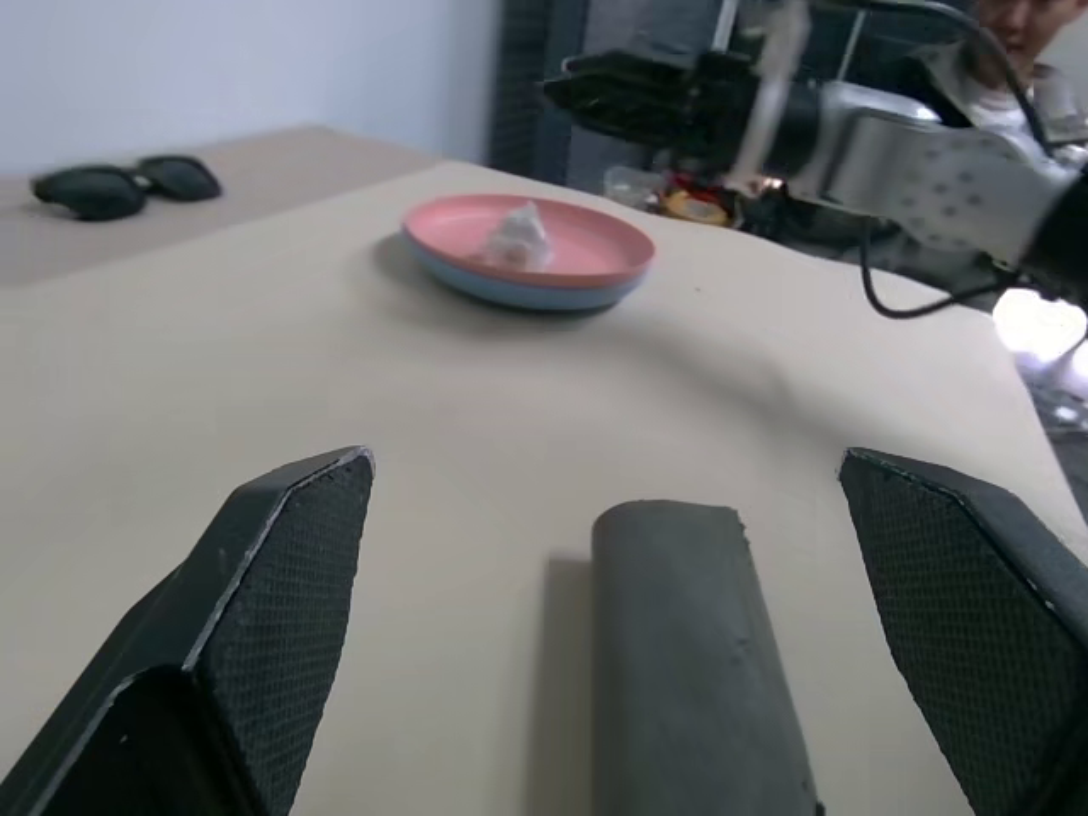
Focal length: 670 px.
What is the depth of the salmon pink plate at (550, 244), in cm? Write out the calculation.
True size ≈ 18.9 cm
Endpoints: (404, 226), (652, 257)
Apparent size = √((652 - 404)² + (257 - 226)²) = 250 px
Distance from the camera = focal length · true size / apparent size = 670 · 18.9 / 250 = 50.7 cm
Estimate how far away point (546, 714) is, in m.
0.207
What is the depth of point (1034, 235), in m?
0.314
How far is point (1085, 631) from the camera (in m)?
0.058
